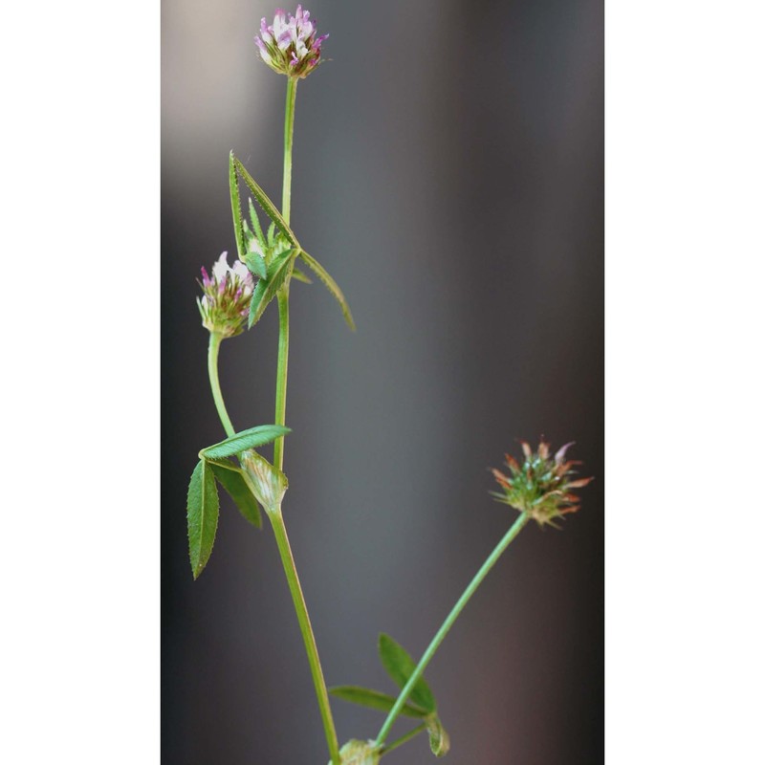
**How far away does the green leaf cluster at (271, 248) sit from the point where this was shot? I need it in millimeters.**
150 millimeters

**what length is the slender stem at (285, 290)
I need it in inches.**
2 inches

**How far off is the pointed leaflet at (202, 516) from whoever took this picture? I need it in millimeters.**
147 millimeters

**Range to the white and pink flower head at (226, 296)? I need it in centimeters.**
15 centimeters

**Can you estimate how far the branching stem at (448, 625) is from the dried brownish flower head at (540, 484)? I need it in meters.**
0.02 meters

